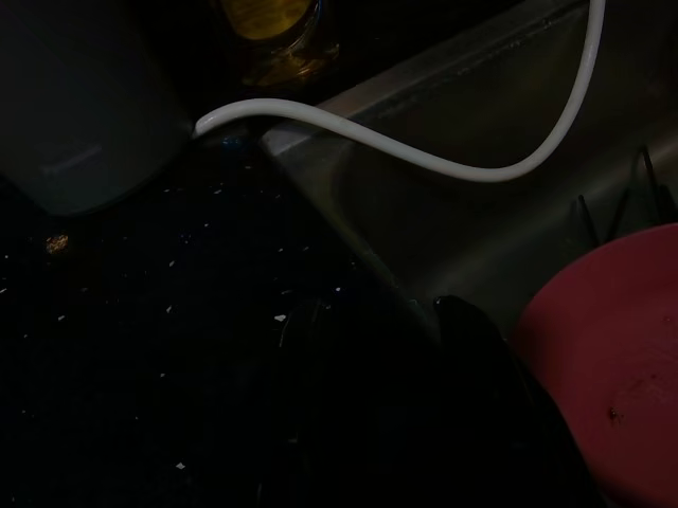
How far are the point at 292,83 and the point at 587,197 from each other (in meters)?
0.332

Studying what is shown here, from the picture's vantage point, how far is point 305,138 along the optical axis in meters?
0.293

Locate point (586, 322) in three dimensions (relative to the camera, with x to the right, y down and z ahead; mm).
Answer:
(144, 42, 253)

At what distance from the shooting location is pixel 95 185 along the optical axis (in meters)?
0.234

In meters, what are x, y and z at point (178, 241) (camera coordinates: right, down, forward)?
(-0.081, -0.005, 0.205)

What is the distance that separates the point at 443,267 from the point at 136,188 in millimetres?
265

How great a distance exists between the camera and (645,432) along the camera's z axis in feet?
0.789

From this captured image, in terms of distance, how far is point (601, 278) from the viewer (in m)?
0.248

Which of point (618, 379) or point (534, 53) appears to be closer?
point (618, 379)

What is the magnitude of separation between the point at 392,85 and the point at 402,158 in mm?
53

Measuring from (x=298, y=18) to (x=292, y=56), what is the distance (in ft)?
0.083

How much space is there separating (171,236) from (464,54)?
240mm

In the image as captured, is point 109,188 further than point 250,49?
No

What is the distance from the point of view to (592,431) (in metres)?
0.248

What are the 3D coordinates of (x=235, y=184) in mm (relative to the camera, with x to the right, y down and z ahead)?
(-60, -37, 233)

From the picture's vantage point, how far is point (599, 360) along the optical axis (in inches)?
9.89

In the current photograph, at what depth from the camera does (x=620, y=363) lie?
0.812ft

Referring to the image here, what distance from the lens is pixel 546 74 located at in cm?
34.4

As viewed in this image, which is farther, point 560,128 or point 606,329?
point 560,128

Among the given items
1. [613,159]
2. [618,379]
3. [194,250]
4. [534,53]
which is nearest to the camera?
[194,250]

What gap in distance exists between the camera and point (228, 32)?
301 millimetres

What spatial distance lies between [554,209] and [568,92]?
0.122m

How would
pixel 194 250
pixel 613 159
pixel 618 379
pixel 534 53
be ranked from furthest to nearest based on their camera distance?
pixel 613 159 > pixel 534 53 > pixel 618 379 > pixel 194 250
